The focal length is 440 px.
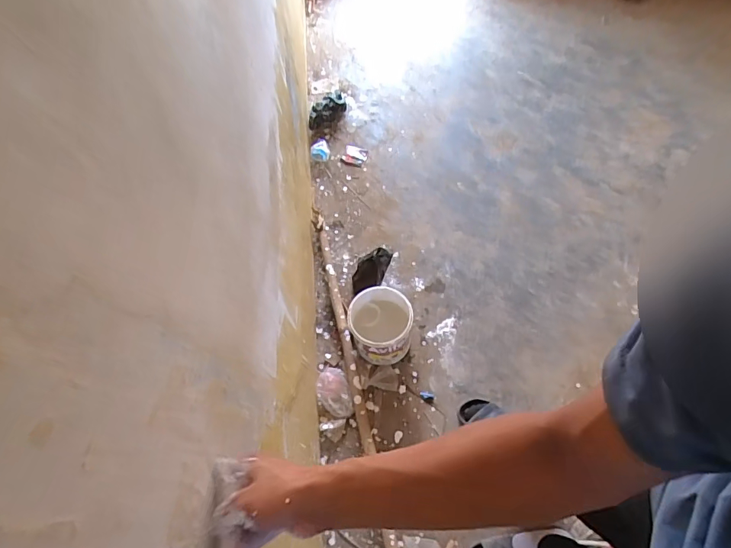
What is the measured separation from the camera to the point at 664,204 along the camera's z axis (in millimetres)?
1550

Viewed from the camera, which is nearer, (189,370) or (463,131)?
(189,370)

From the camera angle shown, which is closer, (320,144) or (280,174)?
(280,174)

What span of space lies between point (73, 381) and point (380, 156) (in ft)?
5.089

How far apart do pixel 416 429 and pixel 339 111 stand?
124.8 centimetres

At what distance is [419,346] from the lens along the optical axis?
4.494ft

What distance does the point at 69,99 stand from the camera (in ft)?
1.044

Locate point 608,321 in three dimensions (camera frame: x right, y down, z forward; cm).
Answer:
(74.9, 14.7, 134.8)

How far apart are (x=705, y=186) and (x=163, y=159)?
1.842 m

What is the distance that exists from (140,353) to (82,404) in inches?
3.08

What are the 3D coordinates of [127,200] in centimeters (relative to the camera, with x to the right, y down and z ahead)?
(-21.5, -6.7, 39.5)

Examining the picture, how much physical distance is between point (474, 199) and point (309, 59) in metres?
0.972

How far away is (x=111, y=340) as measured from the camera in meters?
0.338

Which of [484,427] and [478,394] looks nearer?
[484,427]

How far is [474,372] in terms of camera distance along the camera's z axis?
4.340ft

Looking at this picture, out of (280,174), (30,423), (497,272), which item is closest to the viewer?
(30,423)

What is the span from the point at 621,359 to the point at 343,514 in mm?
273

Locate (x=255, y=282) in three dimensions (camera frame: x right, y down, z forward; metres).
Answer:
(-0.197, 0.014, 0.783)

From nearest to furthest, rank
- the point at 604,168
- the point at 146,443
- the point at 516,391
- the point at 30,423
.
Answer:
1. the point at 30,423
2. the point at 146,443
3. the point at 516,391
4. the point at 604,168

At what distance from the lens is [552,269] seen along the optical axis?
1480 mm

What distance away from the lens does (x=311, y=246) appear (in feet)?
4.957

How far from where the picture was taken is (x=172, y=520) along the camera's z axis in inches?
15.80

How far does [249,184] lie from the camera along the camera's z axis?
827mm
